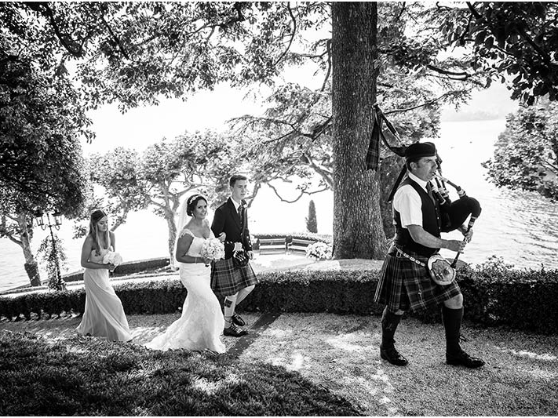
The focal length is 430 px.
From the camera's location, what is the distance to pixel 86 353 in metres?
3.97

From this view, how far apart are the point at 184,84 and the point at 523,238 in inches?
1102

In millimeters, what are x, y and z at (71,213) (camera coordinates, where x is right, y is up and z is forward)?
(-6014, -136, 12372)

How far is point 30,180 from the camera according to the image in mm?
10546

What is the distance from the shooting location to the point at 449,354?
455cm

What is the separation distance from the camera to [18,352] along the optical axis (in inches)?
155

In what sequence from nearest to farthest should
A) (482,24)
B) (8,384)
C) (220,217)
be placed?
(8,384)
(482,24)
(220,217)

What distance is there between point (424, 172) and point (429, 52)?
4939mm

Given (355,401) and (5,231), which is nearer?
(355,401)

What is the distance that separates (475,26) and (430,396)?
389 cm

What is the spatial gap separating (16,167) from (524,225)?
37.0 m

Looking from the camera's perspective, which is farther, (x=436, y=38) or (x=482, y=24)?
(x=436, y=38)

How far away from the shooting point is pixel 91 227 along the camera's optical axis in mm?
6611

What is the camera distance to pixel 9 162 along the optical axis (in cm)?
952

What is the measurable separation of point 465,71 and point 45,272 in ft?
129

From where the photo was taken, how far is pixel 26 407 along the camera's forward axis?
9.33 ft

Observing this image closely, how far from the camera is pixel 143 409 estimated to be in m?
2.88

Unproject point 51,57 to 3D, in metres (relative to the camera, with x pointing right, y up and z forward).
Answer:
(-4.46, 2.97, 8.38)

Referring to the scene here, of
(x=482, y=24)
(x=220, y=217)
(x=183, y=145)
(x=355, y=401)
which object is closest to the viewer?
(x=355, y=401)

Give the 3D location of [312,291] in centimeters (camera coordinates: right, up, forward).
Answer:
(54, -132, 695)

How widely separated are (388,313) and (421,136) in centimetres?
1521

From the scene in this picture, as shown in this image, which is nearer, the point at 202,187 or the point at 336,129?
the point at 336,129

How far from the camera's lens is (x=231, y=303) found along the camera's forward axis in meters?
6.27
